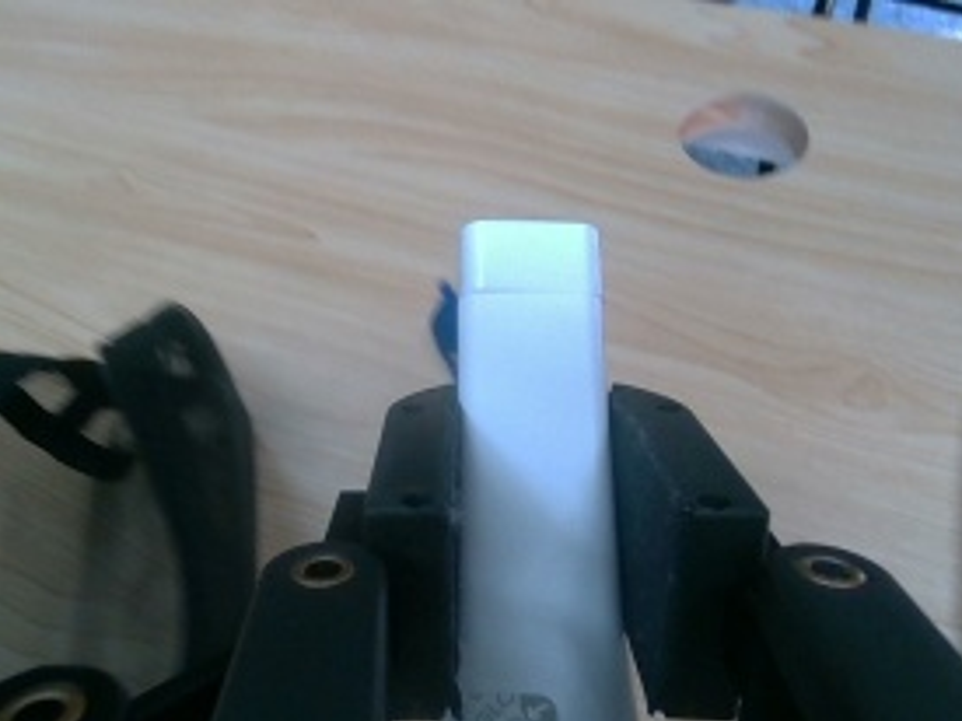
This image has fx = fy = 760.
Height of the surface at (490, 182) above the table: 0 cm.
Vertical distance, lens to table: 21 cm.
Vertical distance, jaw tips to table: 11 cm.
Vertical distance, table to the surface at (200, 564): 5 cm.
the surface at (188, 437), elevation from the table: 6 cm.
